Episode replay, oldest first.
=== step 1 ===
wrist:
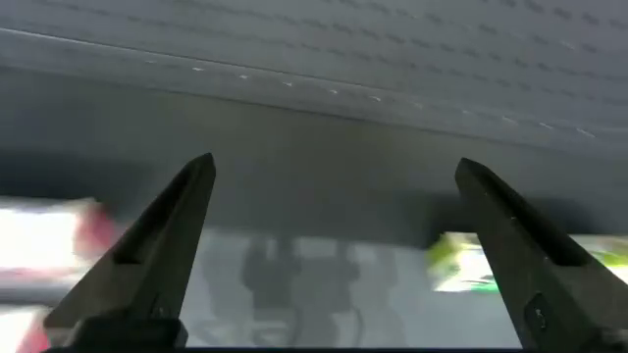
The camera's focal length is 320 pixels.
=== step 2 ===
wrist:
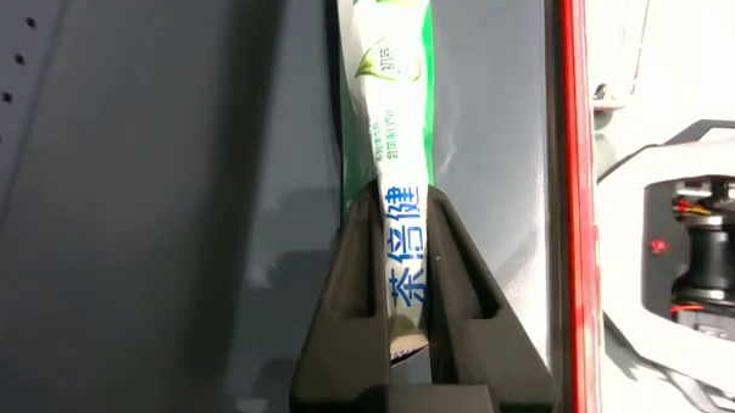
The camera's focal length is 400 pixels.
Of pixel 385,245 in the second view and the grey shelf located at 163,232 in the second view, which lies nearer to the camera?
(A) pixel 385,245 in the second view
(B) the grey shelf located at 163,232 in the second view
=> (A)
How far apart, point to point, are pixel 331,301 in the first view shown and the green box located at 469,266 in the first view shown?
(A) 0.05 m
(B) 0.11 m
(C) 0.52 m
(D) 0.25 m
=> (B)
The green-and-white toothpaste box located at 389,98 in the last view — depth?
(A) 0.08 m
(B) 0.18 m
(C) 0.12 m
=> (C)
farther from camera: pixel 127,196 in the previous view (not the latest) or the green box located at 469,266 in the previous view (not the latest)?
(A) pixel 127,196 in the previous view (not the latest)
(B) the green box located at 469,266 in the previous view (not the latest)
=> (A)
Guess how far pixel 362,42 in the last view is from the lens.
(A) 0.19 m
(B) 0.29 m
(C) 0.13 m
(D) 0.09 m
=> (C)
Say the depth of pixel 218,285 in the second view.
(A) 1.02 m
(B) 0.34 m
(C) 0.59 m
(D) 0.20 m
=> (D)
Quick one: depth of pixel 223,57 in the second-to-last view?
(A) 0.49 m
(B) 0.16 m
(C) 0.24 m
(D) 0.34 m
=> (D)
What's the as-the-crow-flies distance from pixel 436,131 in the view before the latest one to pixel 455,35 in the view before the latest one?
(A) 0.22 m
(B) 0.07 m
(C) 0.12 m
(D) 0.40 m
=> (C)
